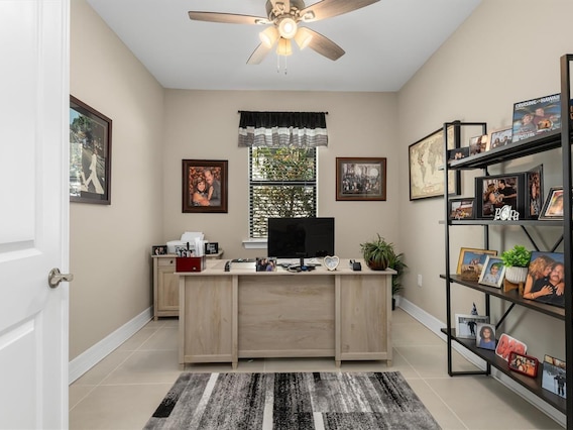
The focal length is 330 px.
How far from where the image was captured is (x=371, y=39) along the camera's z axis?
3.21 meters

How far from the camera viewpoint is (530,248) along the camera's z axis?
2.16 m

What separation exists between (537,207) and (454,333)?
1.17 meters

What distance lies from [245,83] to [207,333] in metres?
3.04

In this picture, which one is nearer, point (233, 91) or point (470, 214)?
point (470, 214)

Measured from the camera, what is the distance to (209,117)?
4461 mm

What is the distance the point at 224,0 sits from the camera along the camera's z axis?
2626 mm

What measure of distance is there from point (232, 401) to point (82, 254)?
5.21ft

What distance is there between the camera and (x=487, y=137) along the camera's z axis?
86.3 inches

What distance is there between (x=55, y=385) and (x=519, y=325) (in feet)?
8.68

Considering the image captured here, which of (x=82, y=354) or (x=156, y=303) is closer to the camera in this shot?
(x=82, y=354)

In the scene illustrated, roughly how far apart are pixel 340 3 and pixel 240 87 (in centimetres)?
242

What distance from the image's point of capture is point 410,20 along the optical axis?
289 centimetres

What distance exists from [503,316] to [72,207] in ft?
10.5

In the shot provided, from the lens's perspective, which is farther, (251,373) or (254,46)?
(254,46)

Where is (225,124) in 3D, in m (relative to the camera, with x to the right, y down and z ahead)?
(-0.81, -1.21, 4.47)

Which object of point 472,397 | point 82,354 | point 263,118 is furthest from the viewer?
point 263,118

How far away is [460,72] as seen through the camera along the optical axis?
2975 mm

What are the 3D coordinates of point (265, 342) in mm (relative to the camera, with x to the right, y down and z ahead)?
(-168, 1051, 2740)

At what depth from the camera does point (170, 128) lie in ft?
14.6

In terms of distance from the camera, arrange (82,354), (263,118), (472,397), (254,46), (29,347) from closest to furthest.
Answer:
(29,347) < (472,397) < (82,354) < (254,46) < (263,118)

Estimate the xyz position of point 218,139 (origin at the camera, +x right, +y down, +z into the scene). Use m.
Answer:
(-0.91, -1.01, 4.47)

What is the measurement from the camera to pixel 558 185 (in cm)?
191
